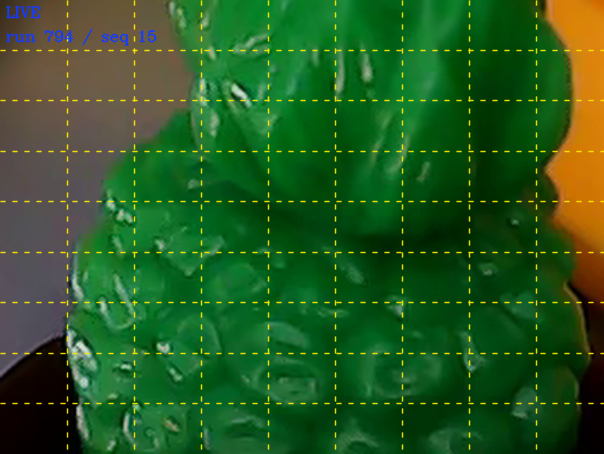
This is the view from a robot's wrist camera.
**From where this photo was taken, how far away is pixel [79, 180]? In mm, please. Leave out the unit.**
185

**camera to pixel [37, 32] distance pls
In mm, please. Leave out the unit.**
204

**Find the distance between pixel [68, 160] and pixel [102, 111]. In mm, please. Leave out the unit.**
10

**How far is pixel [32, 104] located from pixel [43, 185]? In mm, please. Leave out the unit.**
15

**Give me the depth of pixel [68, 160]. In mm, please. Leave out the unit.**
188

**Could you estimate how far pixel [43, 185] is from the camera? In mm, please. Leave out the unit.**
185

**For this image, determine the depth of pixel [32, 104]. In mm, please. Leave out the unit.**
194

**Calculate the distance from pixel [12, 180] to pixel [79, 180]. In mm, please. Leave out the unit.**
8

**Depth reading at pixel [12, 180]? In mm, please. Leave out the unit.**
185

